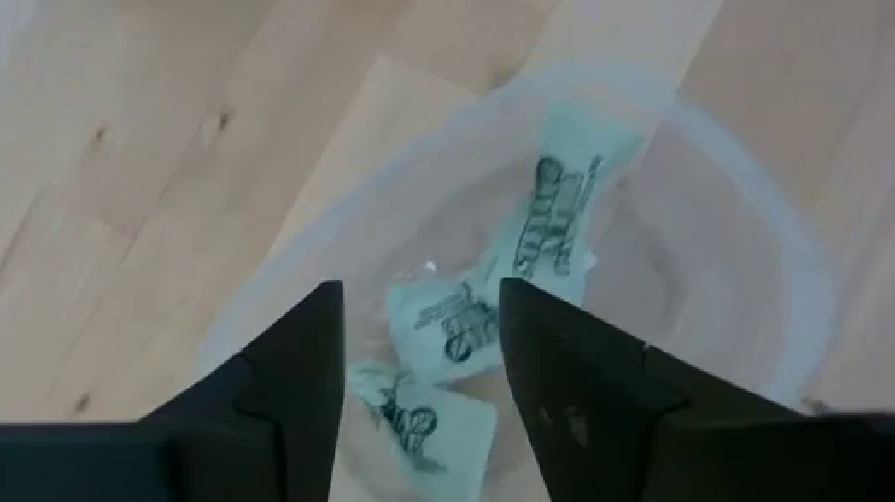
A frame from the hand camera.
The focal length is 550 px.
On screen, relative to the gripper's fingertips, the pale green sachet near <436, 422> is lower.
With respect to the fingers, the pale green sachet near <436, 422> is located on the right.
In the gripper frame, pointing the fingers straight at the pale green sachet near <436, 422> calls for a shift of 0.01 metres right and 0.06 metres down.
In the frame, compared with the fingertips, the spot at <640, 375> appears lower.
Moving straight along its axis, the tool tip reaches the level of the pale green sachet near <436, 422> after 0.04 metres.
